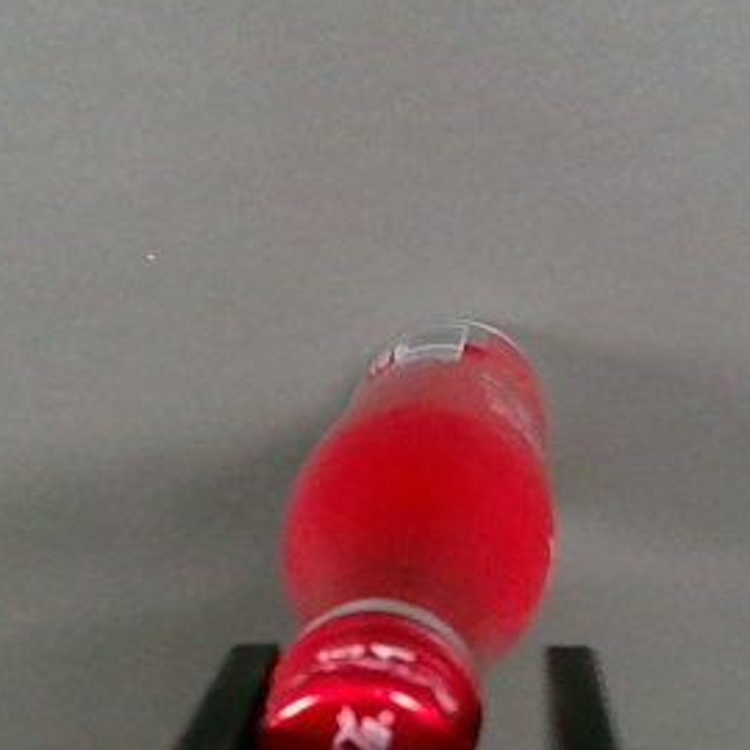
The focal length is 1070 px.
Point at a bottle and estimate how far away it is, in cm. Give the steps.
Pixel: (418, 515)
Edge pixels: (286, 577), (534, 608)
Size in the image = sqrt((534 - 286)^2 + (608 - 577)^2) = 250 px
Actual size ≈ 4.1 cm
Depth = focal length * actual size / size in the image = 1070 * 4.1 / 250 = 17.5 cm
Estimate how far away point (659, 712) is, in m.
0.314
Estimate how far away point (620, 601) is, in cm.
30.9
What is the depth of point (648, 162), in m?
0.288
